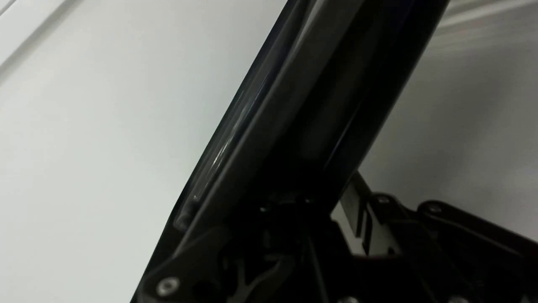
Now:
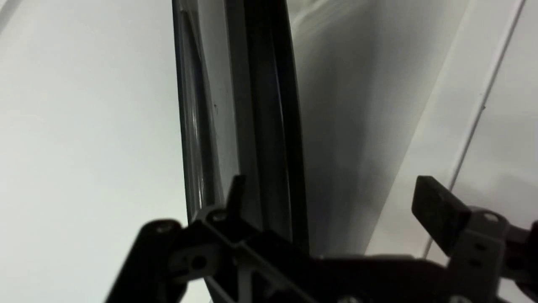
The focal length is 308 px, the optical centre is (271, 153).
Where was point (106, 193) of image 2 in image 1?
[183, 166]
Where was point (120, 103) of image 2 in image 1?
[227, 72]
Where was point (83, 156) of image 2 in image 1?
[171, 119]
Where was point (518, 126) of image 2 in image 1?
out of view
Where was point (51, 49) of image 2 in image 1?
out of view
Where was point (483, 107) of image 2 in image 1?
out of view
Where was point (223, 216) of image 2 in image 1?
on the gripper
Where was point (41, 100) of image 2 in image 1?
[148, 46]
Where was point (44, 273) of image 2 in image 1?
[97, 233]
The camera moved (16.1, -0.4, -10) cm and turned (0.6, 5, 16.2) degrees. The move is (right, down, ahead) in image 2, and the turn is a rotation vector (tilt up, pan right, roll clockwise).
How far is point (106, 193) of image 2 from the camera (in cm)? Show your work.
In image 1: (183, 166)
Lens distortion: small
Without the rotation = (183, 166) rotated by (-0.6, -5, -16.2) degrees = (161, 198)
Disparity in x = 161 − 106 = 55 px
Pixels from centre = 161 − 271 = -110 px
Depth = (focal length × move right − pixels from centre × move ahead) ÷ disparity = (308 × 16.1 − (-110) × (-10)) ÷ 55 = (4958.8 − 1100) ÷ 55 = 3858.8 ÷ 55 = 70.2 cm
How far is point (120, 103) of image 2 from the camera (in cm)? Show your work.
In image 1: (227, 72)
Lens distortion: small
Without the rotation = (227, 72) rotated by (-0.6, -5, -16.2) degrees = (179, 93)
Disparity in x = 179 − 120 = 59 px
Pixels from centre = 179 − 271 = -92 px
Depth = (focal length × move right − pixels from centre × move ahead) ÷ disparity = (308 × 16.1 − (-92) × (-10)) ÷ 59 = (4958.8 − 920) ÷ 59 = 4038.8 ÷ 59 = 68.5 cm
